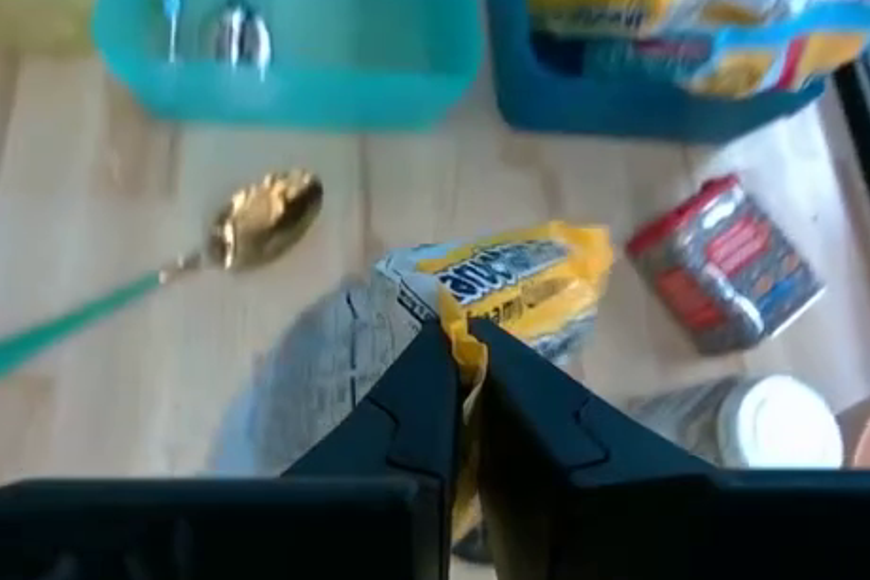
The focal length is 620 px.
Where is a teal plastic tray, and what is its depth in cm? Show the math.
Position in the image: (284, 72)
Opposite edges: (93, 21), (481, 21)
Size in pixels = 481 - 93 = 388 px
Physical size ≈ 18.7 cm
Distance from the camera = focal length * physical size / size in pixels = 620 * 18.7 / 388 = 29.9 cm
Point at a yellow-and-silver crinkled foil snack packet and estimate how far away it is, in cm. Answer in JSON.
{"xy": [502, 290], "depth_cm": 12.7}
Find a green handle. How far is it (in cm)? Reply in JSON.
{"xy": [114, 297], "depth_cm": 30.1}
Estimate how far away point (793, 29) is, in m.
0.311
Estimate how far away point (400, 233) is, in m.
0.343
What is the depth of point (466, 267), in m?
0.130
